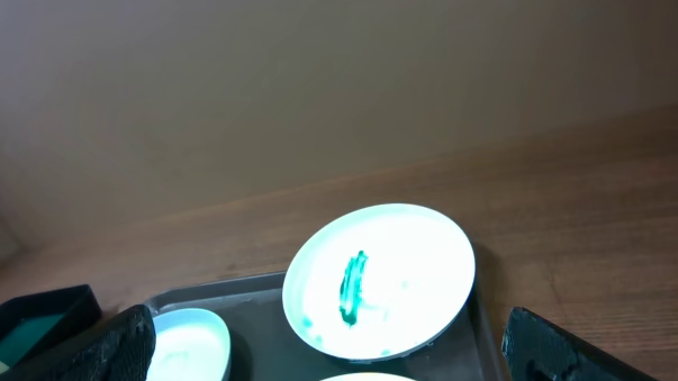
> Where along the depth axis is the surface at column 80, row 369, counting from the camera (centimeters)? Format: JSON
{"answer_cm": 6.6}
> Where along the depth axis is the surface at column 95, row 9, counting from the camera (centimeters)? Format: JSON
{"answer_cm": 56.5}
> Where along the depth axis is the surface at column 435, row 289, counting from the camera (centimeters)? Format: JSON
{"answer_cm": 32.7}
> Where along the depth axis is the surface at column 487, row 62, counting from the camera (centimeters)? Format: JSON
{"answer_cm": 52.5}
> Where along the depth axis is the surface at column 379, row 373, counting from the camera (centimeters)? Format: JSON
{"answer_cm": 26.0}
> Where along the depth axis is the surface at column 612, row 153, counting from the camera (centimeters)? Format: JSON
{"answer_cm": 45.9}
